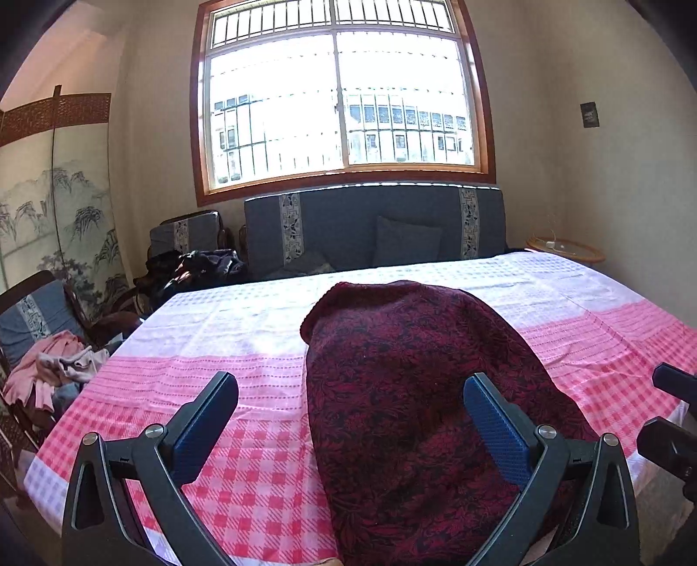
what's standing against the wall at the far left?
a folding screen with painted plants
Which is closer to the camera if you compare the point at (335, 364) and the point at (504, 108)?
The point at (335, 364).
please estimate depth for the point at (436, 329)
10.2 inches.
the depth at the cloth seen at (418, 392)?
7.8 inches.
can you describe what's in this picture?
a gripper is in front of a dark red and black patterned cloth lying on a pink and white checkered cover, in a room with a sofa, chairs, a folding screen and a big barred window.
